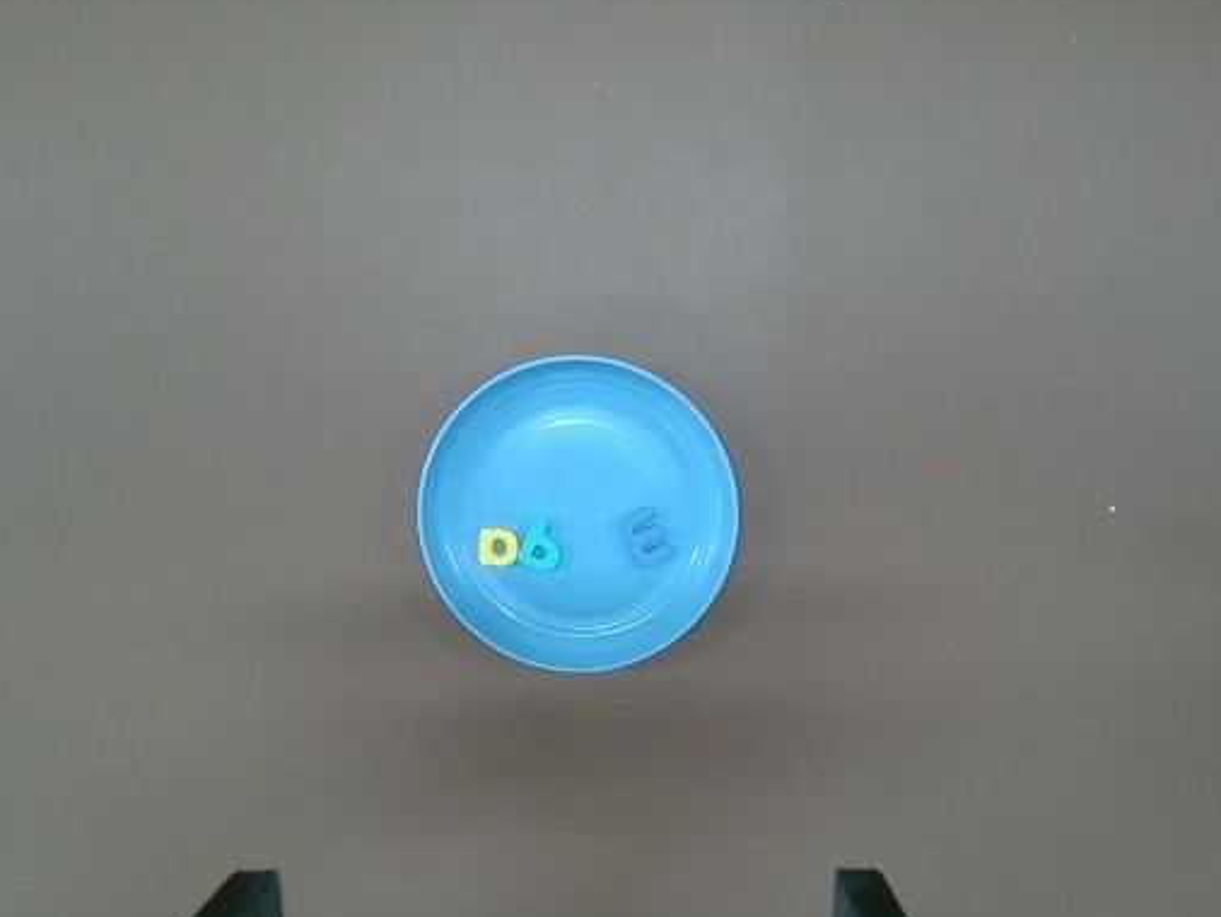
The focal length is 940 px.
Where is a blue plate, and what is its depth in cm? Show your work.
Pixel: (577, 483)
Edge pixels: (418, 515), (737, 515)
Size in the image = 737 - 418 = 319 px
True size ≈ 19.6 cm
Distance = focal length × true size / size in the image = 940 × 19.6 / 319 = 57.8 cm
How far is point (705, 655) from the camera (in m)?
0.617
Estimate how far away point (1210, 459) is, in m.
0.598
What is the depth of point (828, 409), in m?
0.591
